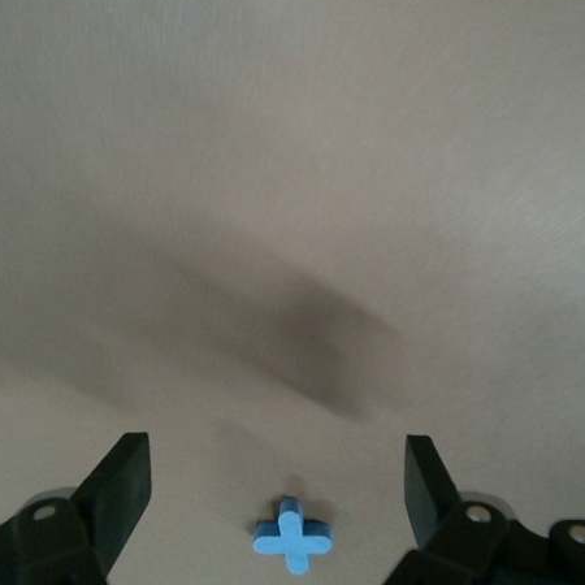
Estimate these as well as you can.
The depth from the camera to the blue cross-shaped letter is 188 millimetres.
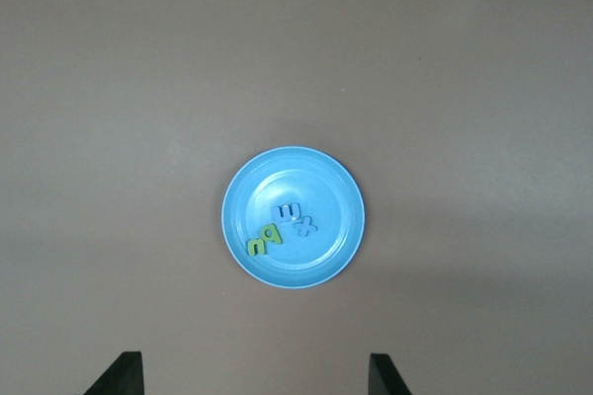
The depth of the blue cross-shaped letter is 552 millimetres.
